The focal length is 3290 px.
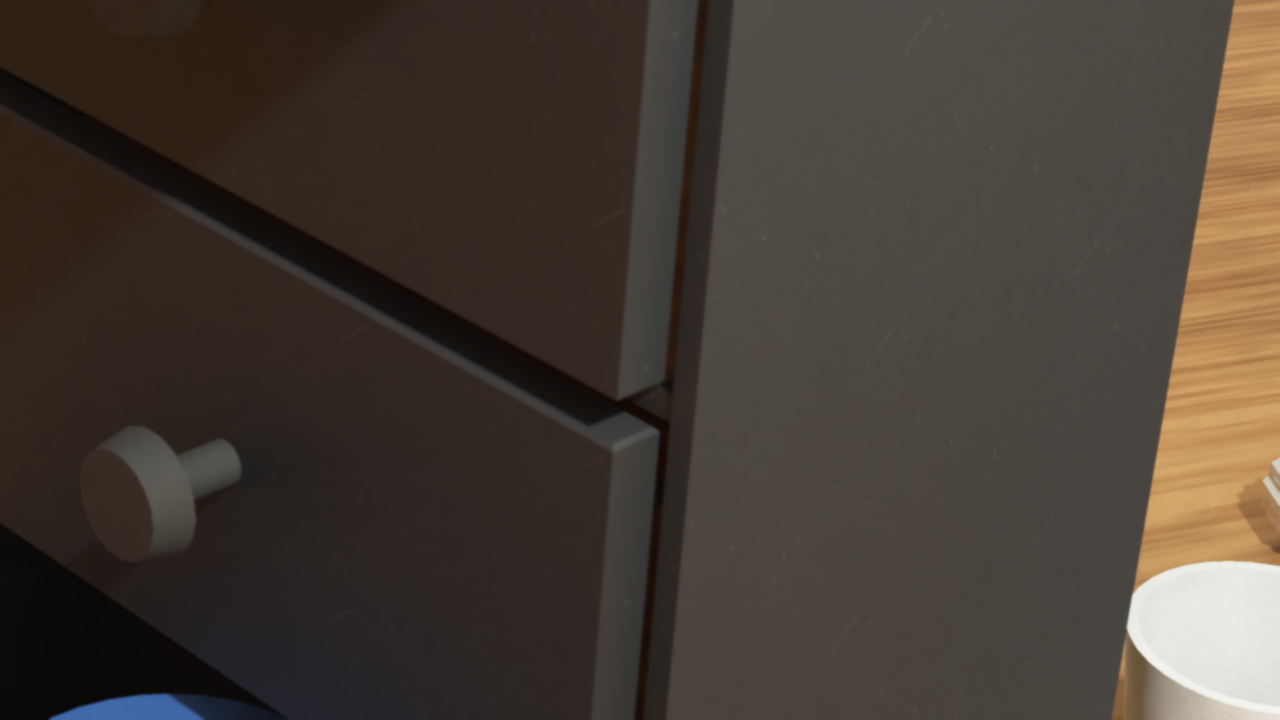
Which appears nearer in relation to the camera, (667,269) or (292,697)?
(667,269)

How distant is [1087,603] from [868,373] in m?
0.123

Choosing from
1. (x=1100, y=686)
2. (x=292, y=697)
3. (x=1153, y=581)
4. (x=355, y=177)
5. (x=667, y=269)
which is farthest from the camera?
(x=1153, y=581)

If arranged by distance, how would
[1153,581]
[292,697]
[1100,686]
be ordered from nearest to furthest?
[292,697] < [1100,686] < [1153,581]

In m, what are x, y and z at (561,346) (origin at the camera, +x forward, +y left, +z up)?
(0.588, 0.014, 0.002)

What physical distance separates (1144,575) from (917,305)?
0.393 m

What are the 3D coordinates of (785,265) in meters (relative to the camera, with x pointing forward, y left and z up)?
(0.589, -0.026, 0.017)

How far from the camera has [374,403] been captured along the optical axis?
2.076ft

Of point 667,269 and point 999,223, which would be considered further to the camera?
point 999,223

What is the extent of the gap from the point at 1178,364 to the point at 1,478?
1.655 feet

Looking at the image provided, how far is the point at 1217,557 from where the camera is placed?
1010 millimetres

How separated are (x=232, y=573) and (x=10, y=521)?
81 millimetres

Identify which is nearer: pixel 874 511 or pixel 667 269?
pixel 667 269

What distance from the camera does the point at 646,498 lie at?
600mm

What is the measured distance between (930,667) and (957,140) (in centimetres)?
12.4

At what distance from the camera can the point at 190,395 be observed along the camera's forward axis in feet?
2.219

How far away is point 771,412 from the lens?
603mm

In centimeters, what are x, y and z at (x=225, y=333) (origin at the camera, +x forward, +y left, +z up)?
(66.1, 8.3, 0.5)

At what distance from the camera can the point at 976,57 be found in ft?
1.992

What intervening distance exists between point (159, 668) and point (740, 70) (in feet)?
0.979

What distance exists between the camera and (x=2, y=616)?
0.783 meters

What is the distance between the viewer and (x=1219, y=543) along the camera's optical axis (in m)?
1.018

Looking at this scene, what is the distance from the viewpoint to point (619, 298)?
574mm
